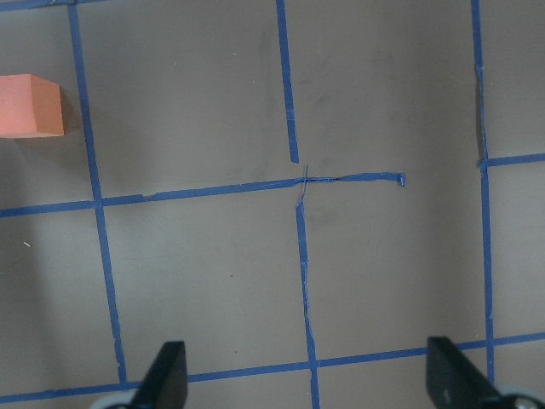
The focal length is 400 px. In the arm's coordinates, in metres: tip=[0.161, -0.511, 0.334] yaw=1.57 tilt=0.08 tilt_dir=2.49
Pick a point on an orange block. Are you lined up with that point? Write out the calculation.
Orange block: pixel (31, 114)
Where the gripper would land: (272, 242)
Gap right in the image: about -0.252 m
Gap up in the image: about 0.149 m
Image right, in the arm's axes = (cos(yaw), sin(yaw)) = (cos(1.57), sin(1.57)) = (0.001, 1.000)
Image up, in the arm's axes = (-sin(yaw), cos(yaw)) = (-1.000, 0.001)
Move = gap right * image right + gap up * image up = -0.252 * (0.001, 1.000) + 0.149 * (-1.000, 0.001) = (-0.149, -0.252) m
Goal = tip + move = (0.161, -0.511) + (-0.149, -0.252) = (0.012, -0.763) m
Distance to move = sqrt((-0.149)^2 + (-0.252)^2) = 0.293 m
Lined up (within 0.02 m)? 0.293 >= 0.02, so no
